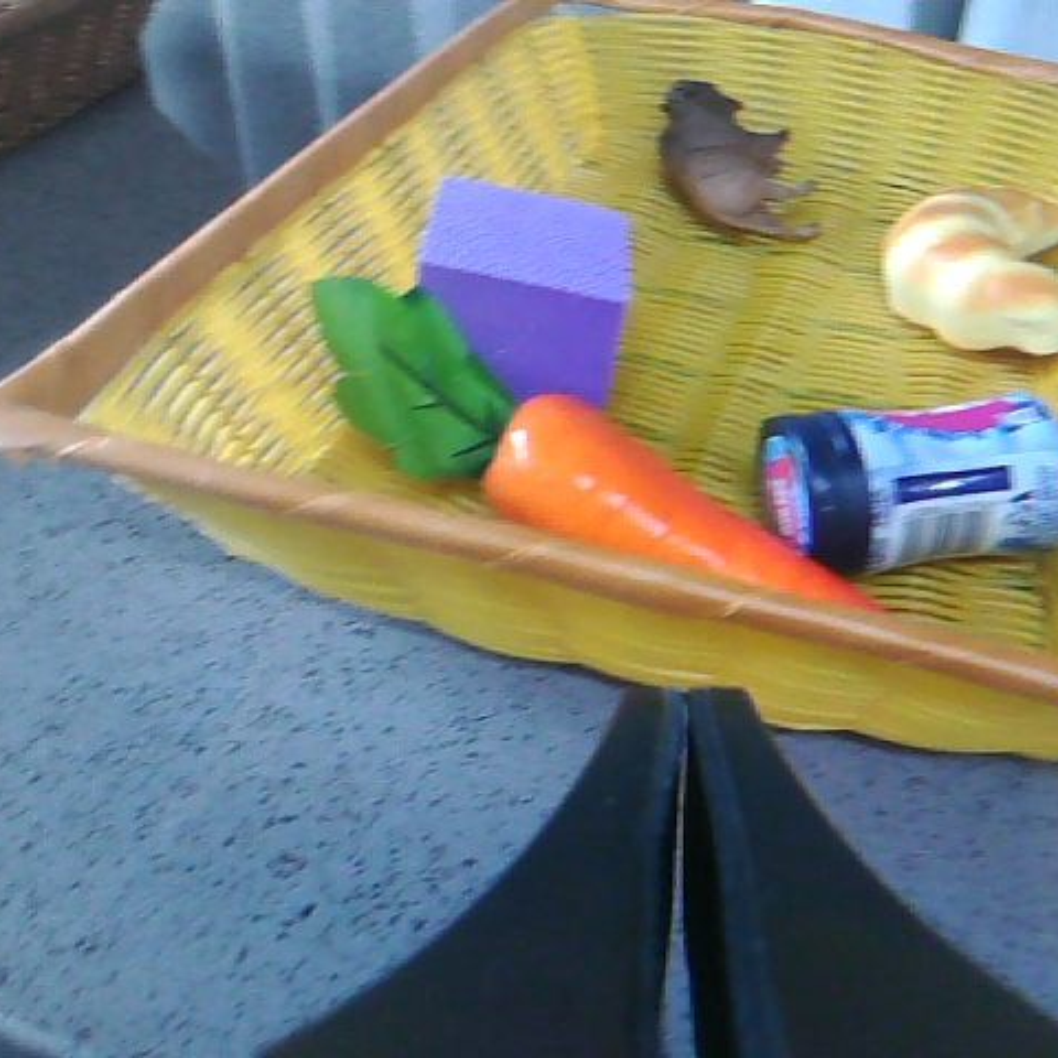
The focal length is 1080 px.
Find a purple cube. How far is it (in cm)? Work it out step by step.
Position in the image: (525, 265)
Endpoints: (419, 274), (622, 314)
Apparent span = √((622 − 419)² + (314 − 274)²) = 207 px
Actual span ≈ 5.8 cm
Distance from the camera = focal length × actual span ÷ apparent span = 1080 × 5.8 ÷ 207 = 30.3 cm
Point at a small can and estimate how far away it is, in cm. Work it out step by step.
Position in the image: (869, 490)
Endpoints: (913, 411), (927, 558)
Apparent span = √((927 − 913)² + (558 − 411)²) = 148 px
Actual span ≈ 4.1 cm
Distance from the camera = focal length × actual span ÷ apparent span = 1080 × 4.1 ÷ 148 = 29.9 cm
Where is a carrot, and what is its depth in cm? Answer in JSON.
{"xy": [569, 474], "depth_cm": 28.9}
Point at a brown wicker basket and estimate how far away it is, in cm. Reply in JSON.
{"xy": [56, 54], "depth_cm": 48.5}
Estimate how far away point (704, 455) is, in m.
0.362
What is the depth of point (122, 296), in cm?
26.4
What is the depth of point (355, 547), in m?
0.243
